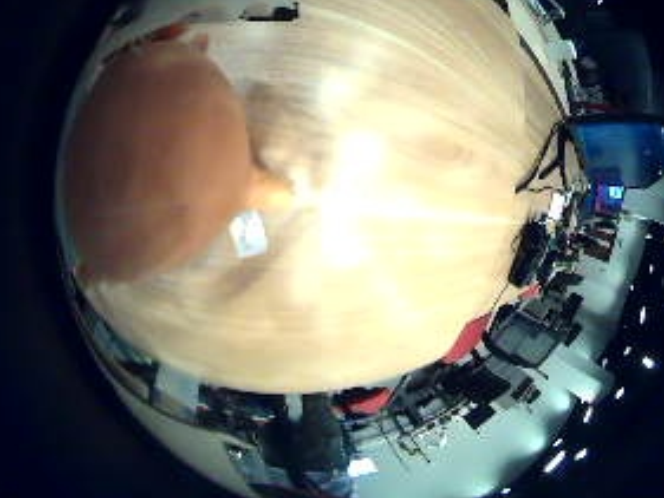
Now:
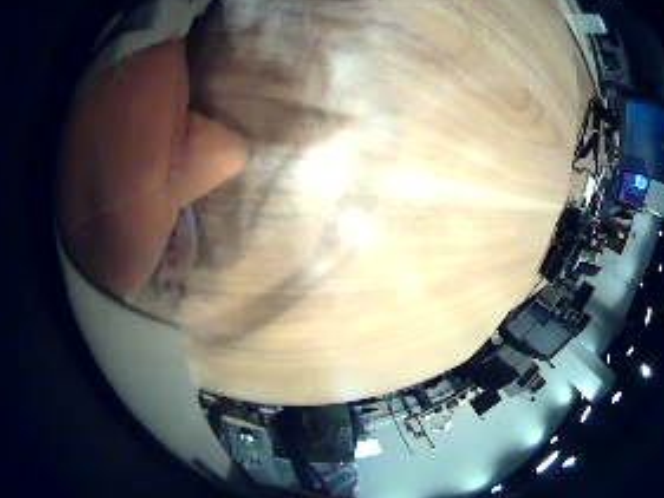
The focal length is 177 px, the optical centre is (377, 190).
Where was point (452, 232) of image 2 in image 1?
[402, 236]
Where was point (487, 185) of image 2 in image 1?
[424, 208]
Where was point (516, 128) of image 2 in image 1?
[445, 172]
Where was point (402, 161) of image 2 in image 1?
[371, 197]
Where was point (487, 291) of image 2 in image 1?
[441, 284]
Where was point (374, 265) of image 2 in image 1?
[357, 253]
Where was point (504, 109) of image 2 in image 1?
[435, 163]
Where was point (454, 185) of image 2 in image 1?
[401, 209]
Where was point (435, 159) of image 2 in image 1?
[388, 195]
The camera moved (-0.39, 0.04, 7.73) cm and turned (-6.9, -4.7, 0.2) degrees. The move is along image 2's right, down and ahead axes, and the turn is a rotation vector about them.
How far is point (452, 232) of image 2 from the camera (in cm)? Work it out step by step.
Same point in image 1: (402, 236)
Lens distortion: small
Without the rotation = (402, 236) rotated by (6.9, 4.7, -0.2) degrees = (416, 214)
Parallax in x = 416 - 452 = -36 px
Pixels from centre = 416 - 377 = 39 px
Depth = (focal length × move right - pixels from centre × move ahead) / parallax = (177 × (-0.39) - 39 × 7.73) / (-36) = (-69.03 - 301.47) / (-36) = -370.5 / (-36) = 10.3 cm
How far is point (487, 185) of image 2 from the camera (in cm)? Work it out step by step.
Same point in image 1: (424, 208)
Lens distortion: too large to triangulate
Depth ≈ 9.5 cm
